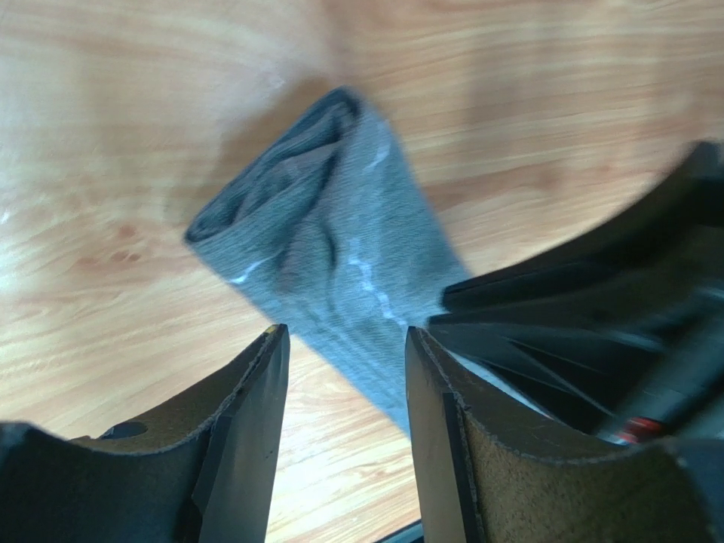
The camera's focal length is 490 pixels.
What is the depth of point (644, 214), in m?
0.16
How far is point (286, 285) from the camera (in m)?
0.22
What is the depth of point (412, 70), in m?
0.22
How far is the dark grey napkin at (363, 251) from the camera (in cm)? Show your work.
Actual span ≈ 9.0 cm
Edges: (294, 333), (417, 188)
Span in pixels = sqrt((417 - 294)^2 + (333 - 188)^2) = 190 px
Distance from the camera = focal length * actual span / span in pixels = 490 * 9.0 / 190 = 23.2 cm
